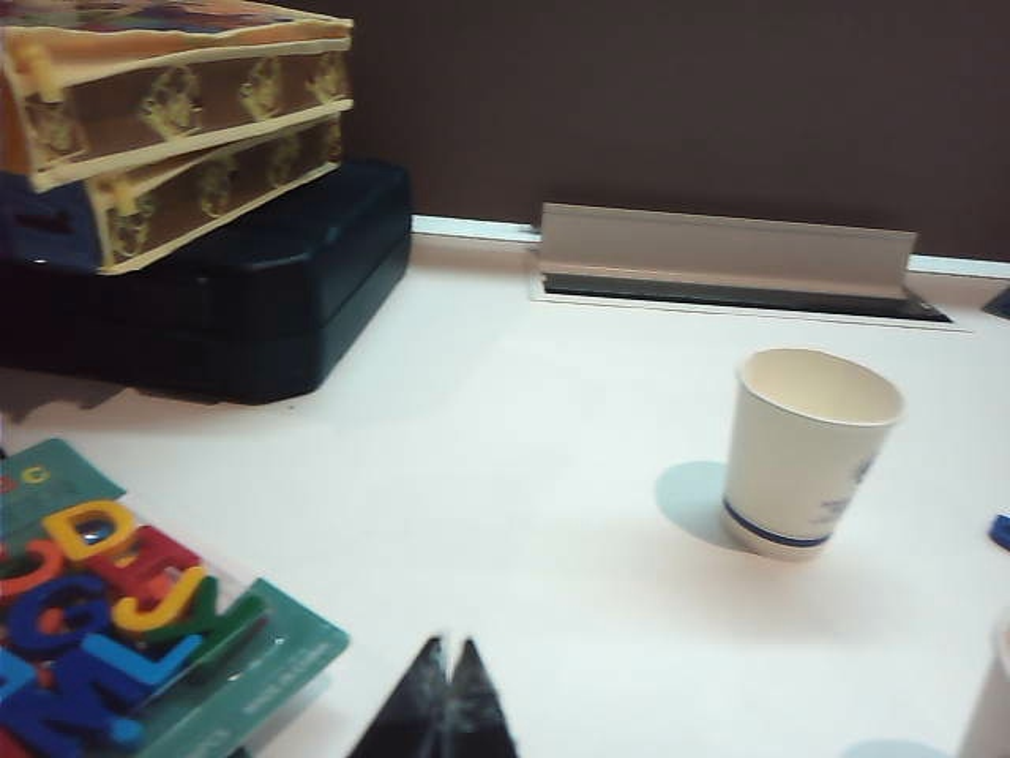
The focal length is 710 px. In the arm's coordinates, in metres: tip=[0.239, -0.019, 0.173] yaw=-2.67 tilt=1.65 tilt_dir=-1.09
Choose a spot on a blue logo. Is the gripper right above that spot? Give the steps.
Blue logo: at (862, 471)
Where the gripper would land: below the picture
Gap right in the picture ~ 0.165 m
Gap up in the picture ~ 0.204 m
Picture right, in the arm's axes = (cos(yaw), sin(yaw)) = (cos(-2.67), sin(-2.67)) = (-0.891, -0.454)
Picture up, in the arm's axes = (-sin(yaw), cos(yaw)) = (0.454, -0.891)
Move = gap right * picture right + gap up * picture up = 0.165 * (-0.891, -0.454) + 0.204 * (0.454, -0.891) = (-0.054, -0.257) m
Goal = tip + move = (0.239, -0.019) + (-0.054, -0.257) = (0.185, -0.276) m
Distance to move = sqrt((-0.054)**2 + (-0.257)**2) = 0.263 m
Lined up (within 0.02 m)? 0.263 >= 0.02, so no
